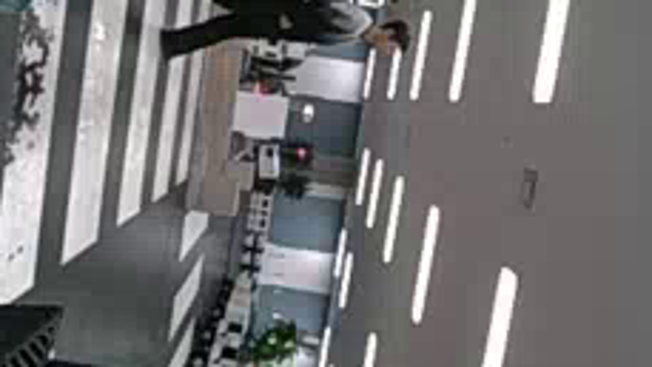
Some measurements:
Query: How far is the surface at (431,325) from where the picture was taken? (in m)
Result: around 6.18 meters
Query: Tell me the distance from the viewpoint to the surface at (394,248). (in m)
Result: around 8.45 meters
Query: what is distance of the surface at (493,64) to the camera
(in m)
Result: around 5.41 meters
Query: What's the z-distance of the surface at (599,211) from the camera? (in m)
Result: around 3.28 meters
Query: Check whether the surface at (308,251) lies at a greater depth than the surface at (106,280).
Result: yes
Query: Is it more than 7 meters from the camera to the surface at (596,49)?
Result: no
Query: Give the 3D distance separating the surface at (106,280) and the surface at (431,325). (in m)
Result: around 3.35 meters
